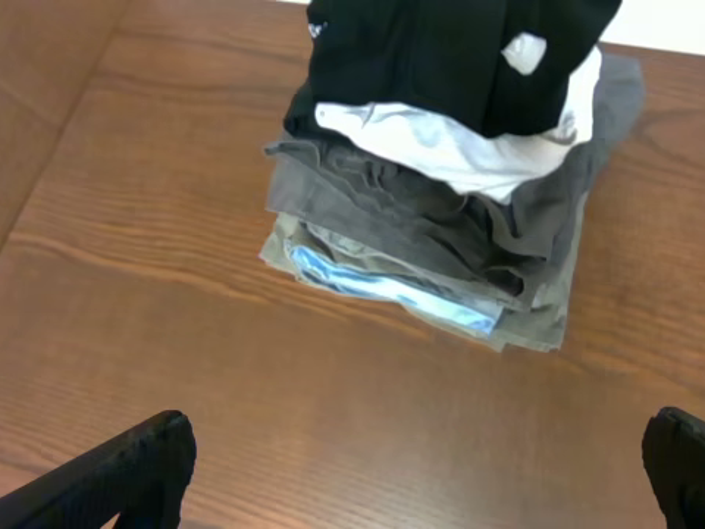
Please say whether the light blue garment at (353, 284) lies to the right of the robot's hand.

No.

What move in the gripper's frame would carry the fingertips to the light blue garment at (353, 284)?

5.7 cm to the left / 11.9 cm down / 28.3 cm forward.

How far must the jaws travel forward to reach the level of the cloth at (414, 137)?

30.1 cm.

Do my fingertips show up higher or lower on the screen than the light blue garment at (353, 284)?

Lower.

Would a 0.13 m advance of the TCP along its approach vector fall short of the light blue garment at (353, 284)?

Yes.

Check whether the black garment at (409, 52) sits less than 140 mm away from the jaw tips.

No.

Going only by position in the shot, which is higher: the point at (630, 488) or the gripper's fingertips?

The gripper's fingertips.

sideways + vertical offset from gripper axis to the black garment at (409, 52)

0.9 cm to the left / 5.9 cm up.

